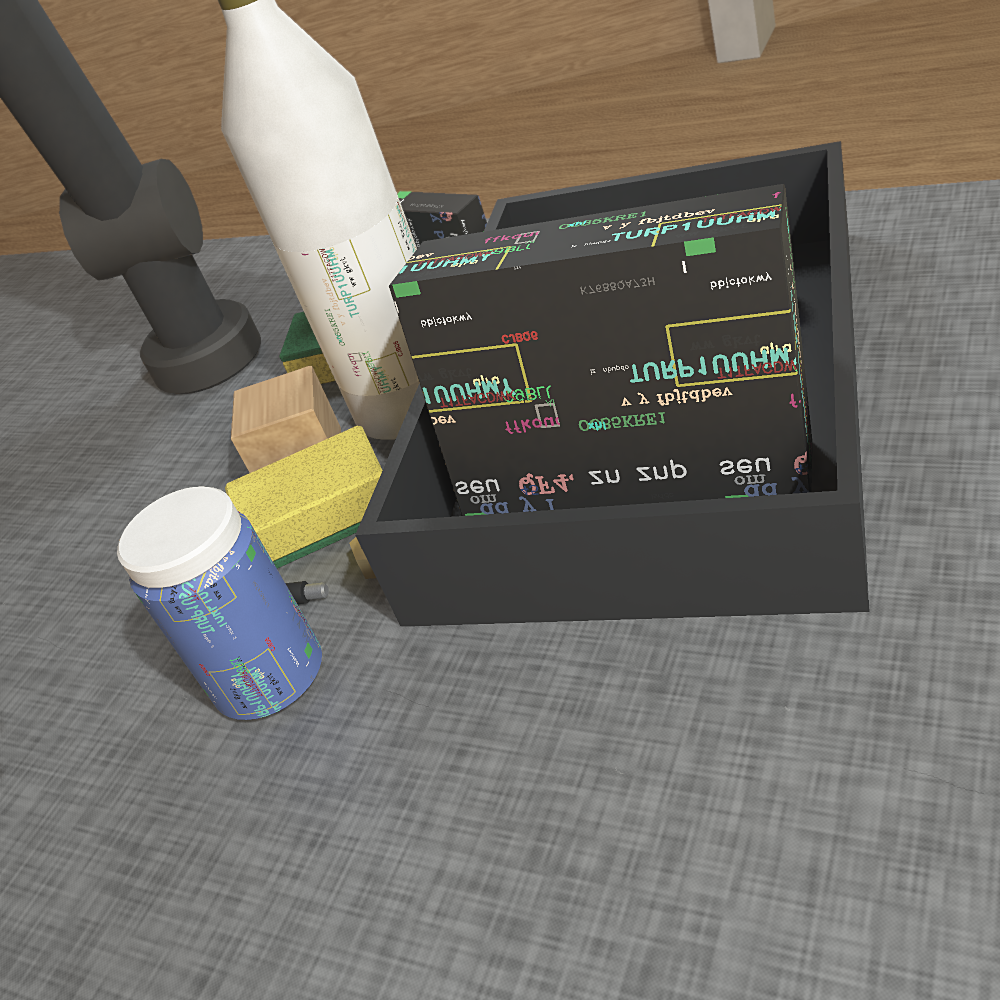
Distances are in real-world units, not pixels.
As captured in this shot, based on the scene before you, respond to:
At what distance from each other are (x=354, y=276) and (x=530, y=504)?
190mm

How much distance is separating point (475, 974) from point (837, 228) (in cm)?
48.9

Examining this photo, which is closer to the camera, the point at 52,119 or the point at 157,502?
the point at 157,502

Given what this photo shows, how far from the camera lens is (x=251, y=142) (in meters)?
0.641

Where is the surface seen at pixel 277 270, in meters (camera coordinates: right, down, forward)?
(-0.217, -0.223, 1.052)

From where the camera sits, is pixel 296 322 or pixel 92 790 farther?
pixel 296 322

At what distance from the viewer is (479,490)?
0.651 meters

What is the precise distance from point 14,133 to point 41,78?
10.478 feet

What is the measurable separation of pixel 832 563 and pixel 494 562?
0.173 meters

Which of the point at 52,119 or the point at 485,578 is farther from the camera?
the point at 52,119

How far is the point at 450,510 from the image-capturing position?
692 mm

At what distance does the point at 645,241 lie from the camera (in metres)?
0.546

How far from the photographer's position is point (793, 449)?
1.918 feet

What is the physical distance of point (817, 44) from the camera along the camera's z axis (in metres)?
2.918

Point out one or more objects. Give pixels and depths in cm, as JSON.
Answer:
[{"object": "plug", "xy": [307, 591], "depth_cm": 66.3}, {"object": "jar", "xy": [220, 602], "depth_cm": 54.8}]

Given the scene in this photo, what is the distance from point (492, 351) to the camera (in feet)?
1.950

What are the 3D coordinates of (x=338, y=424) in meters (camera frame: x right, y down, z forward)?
(-0.120, -0.056, 0.802)

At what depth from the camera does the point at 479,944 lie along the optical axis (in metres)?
0.470
